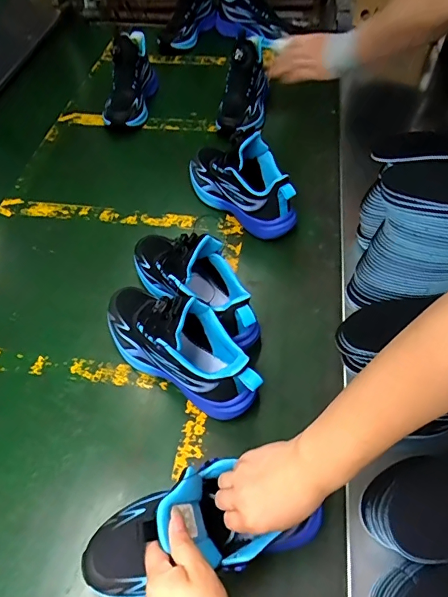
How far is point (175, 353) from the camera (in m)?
0.489
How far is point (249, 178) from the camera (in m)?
0.661
